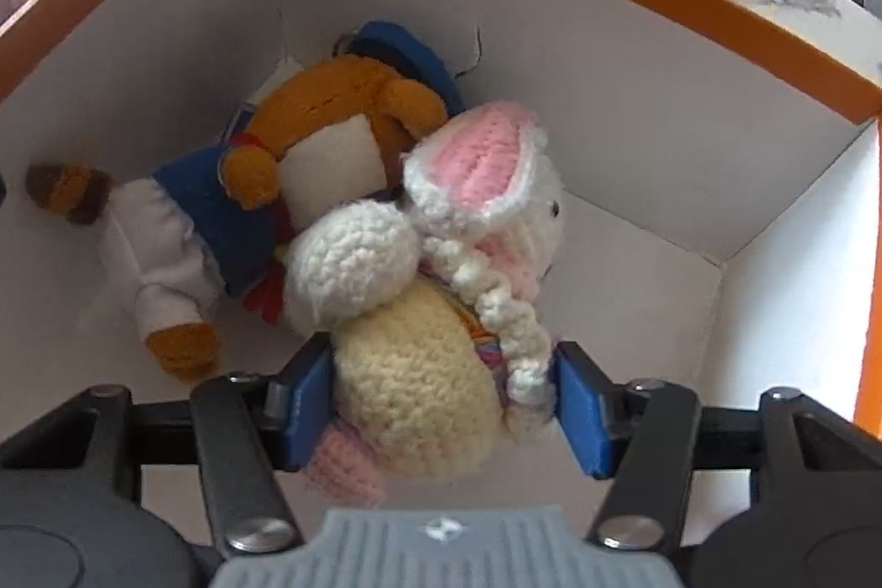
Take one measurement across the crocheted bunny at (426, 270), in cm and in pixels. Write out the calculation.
Real size ≈ 7.5 cm
Endpoints: (410, 153), (455, 476)
Apparent size = sqrt((455 - 410)^2 + (476 - 153)^2) = 326 px
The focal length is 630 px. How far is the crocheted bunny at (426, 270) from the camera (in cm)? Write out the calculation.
Distance from the camera = focal length * real size / apparent size = 630 * 7.5 / 326 = 14.5 cm
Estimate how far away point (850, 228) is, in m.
0.148
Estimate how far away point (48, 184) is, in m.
0.159
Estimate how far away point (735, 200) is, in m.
0.209
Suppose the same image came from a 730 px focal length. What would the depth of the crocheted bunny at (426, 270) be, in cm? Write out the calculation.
Distance from the camera = focal length * real size / apparent size = 730 * 7.5 / 326 = 16.8 cm
